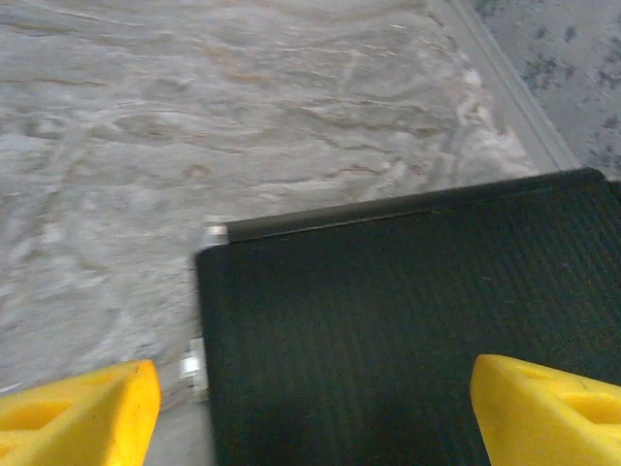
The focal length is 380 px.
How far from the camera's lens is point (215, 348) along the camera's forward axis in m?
0.130

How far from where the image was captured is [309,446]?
12.1 centimetres

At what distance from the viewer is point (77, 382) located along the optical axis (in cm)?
7.9

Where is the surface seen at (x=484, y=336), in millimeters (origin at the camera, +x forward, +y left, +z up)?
(143, -66, -39)

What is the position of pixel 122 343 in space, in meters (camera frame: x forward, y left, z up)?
(0.187, 0.094, -0.054)

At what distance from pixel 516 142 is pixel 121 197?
0.275 meters

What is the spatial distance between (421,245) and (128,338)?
0.148 metres

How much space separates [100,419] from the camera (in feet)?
0.230

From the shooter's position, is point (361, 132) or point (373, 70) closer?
point (361, 132)

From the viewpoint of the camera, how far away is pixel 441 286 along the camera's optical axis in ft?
0.489

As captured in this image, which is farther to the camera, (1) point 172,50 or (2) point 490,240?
(1) point 172,50

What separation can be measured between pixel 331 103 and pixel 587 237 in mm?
184

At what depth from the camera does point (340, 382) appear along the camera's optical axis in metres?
0.128

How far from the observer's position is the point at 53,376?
0.177m

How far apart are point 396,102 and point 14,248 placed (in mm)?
264

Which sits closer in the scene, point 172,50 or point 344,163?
point 344,163

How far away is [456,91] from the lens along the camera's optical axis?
0.300 meters

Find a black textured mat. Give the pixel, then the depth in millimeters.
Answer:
(408,330), 139 millimeters
